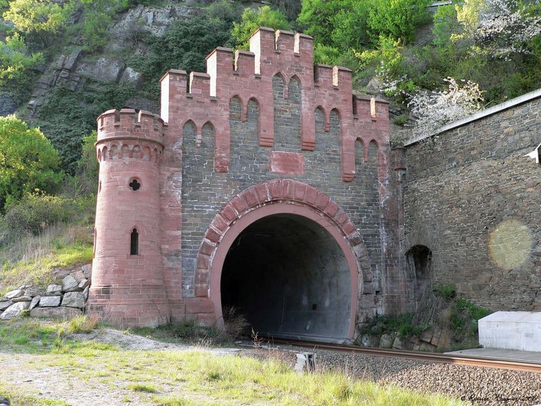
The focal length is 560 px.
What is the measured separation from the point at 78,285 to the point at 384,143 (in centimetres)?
1098

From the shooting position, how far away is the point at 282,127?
709 inches

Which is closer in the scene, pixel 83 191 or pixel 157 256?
pixel 157 256

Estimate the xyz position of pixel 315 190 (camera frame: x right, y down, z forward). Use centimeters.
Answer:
(145, -40, 1806)

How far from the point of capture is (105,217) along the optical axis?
50.2ft

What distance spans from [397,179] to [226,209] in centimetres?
636

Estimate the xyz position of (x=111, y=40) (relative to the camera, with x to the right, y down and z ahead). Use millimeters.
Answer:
(-13040, -13262, 45781)

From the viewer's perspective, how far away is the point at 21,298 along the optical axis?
50.6 feet

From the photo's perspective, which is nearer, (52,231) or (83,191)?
(52,231)

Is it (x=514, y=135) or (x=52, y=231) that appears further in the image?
(x=52, y=231)

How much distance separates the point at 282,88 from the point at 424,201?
5.94 meters

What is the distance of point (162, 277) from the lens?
51.0 feet

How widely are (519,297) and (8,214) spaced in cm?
1822

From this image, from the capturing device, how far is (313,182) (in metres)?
18.2

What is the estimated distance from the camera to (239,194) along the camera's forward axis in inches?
669

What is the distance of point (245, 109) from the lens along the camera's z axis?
1747 centimetres

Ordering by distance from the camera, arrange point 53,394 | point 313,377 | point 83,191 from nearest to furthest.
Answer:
point 53,394, point 313,377, point 83,191

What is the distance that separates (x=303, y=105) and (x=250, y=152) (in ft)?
8.19

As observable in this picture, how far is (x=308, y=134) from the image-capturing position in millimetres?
18203

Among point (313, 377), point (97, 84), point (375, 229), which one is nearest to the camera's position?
point (313, 377)

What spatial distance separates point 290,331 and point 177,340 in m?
8.01

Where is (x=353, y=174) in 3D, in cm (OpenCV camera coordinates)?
(276, -94, 1866)

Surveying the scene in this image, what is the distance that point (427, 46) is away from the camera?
105 ft
